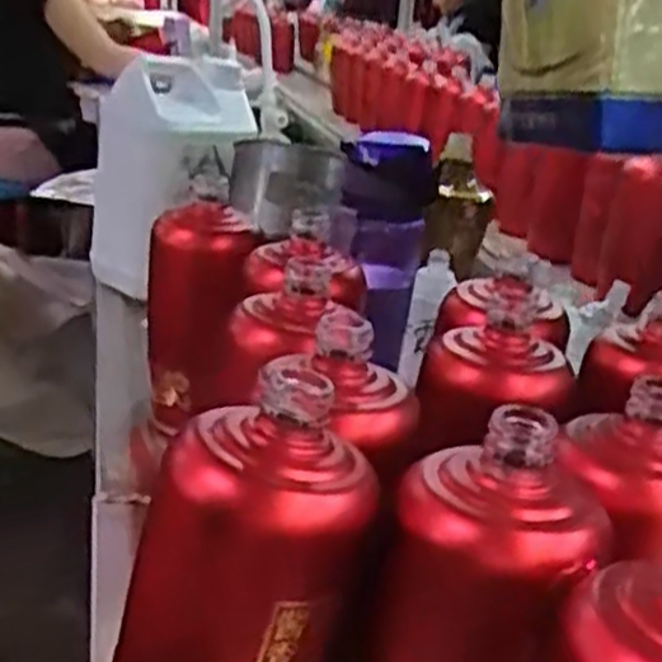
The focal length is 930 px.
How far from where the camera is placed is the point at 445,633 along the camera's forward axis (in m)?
0.35

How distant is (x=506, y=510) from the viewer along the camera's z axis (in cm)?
32.9

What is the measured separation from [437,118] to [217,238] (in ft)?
3.30

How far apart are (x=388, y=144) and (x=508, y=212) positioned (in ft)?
1.97

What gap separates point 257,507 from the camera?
0.33 meters

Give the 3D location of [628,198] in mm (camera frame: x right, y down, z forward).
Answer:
(322, -141, 1033)

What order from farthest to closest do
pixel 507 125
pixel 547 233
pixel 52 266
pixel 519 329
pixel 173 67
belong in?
1. pixel 52 266
2. pixel 547 233
3. pixel 173 67
4. pixel 507 125
5. pixel 519 329

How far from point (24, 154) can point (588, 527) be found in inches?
82.94

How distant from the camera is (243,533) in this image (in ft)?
1.09

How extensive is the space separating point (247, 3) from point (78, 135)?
0.55m

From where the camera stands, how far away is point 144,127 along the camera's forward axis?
1.04 m

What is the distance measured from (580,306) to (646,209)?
0.26 metres

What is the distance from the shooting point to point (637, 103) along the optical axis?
48.8cm

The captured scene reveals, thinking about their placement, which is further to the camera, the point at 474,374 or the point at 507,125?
the point at 507,125

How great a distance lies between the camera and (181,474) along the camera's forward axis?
1.123ft

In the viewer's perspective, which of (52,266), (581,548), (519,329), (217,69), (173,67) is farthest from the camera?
(52,266)

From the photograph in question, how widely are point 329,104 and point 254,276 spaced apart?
1570 mm

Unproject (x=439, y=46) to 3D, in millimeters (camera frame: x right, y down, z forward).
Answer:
(300, -783, 2698)

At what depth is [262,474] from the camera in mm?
321

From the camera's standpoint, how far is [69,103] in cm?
221.1

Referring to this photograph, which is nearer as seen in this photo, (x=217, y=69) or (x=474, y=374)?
(x=474, y=374)

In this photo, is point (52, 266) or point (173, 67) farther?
point (52, 266)

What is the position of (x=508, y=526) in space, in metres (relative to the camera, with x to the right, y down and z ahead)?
(0.063, 0.070, 0.327)
